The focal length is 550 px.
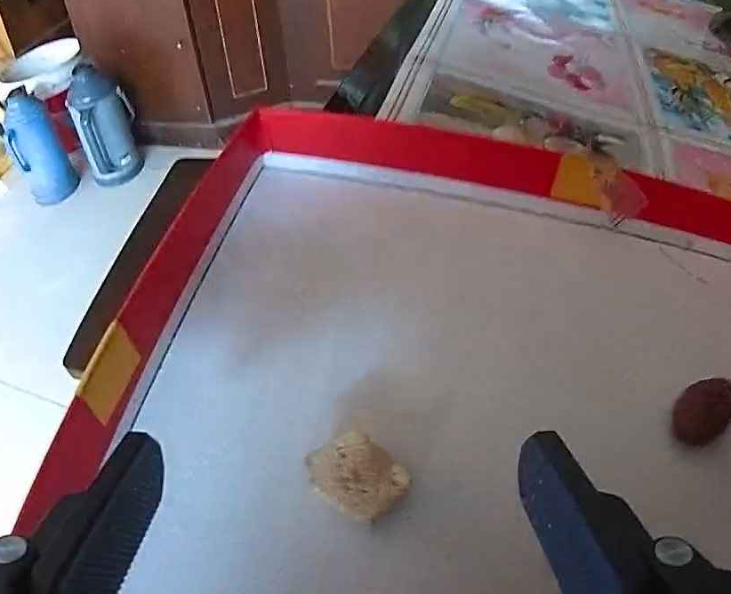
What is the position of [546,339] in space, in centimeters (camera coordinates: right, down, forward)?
(5.9, 1.4, 17.3)

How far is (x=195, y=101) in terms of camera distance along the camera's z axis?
139.6 centimetres

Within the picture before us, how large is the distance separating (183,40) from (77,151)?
19.91 inches

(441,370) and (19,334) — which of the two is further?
(19,334)

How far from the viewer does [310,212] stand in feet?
0.67

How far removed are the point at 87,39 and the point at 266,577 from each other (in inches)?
63.33

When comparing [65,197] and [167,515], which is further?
[65,197]

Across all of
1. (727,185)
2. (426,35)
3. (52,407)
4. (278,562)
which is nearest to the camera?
(278,562)

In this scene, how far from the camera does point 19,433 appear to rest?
950 mm

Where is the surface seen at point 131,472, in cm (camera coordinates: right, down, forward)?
(-4.3, 3.2, 9.1)

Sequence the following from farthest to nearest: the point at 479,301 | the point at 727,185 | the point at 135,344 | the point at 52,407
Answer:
1. the point at 52,407
2. the point at 727,185
3. the point at 479,301
4. the point at 135,344

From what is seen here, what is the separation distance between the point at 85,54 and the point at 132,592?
1628mm

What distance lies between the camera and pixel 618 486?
0.458 ft

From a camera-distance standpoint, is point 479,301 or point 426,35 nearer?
point 479,301

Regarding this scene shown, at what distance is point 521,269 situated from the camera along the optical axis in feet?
0.63

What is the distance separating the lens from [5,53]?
4.670 feet

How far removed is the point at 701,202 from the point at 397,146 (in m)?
0.13

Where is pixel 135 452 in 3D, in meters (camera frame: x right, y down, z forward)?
(-0.044, 0.030, 0.096)

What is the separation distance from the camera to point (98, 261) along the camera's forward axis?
1253 mm

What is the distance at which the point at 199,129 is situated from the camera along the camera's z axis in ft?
4.80

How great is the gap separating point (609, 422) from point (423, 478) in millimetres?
61

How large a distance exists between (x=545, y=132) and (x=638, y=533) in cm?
23.2

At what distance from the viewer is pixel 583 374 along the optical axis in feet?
0.54
